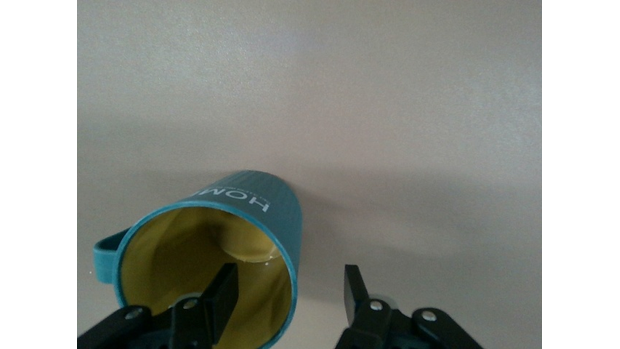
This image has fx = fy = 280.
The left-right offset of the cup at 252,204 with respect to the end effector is 17 millimeters to the left.
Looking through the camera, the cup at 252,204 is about 131 millimeters away.
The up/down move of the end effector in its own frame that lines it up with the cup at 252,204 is 50 millimeters up.
